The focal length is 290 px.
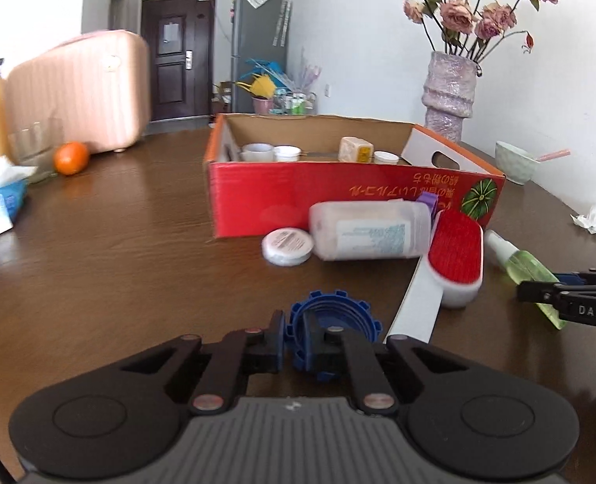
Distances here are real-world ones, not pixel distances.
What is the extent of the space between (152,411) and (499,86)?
36.72 inches

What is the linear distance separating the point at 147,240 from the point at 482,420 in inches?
10.49

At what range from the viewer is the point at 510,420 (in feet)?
0.137

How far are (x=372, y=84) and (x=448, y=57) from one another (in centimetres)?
85.8

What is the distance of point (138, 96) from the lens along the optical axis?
0.415m

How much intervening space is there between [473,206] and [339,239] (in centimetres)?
19.9

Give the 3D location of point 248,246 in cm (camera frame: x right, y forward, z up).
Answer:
(-4.2, 24.4, -0.4)

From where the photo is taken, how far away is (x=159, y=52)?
3370 mm

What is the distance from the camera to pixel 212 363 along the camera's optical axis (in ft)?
0.249

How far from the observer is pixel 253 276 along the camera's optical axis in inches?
8.42

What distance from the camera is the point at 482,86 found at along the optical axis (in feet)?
2.125

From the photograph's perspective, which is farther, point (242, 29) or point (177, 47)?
point (177, 47)

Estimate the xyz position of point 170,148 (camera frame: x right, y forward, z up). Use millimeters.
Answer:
(-223, 460, 165)

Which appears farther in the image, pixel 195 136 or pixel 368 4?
pixel 368 4

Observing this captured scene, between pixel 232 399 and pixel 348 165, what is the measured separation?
0.662 ft

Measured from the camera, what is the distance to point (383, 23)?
41.70 inches

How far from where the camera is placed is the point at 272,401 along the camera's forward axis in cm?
5.9

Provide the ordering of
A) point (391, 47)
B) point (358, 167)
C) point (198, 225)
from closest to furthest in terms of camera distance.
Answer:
point (358, 167) → point (198, 225) → point (391, 47)

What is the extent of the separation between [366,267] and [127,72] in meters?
0.483

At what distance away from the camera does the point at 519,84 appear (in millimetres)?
518

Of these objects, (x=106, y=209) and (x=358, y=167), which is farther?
(x=106, y=209)

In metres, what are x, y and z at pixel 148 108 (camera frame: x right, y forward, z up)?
(-0.307, 0.501, 0.276)

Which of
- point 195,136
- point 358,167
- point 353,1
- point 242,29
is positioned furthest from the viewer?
point 242,29
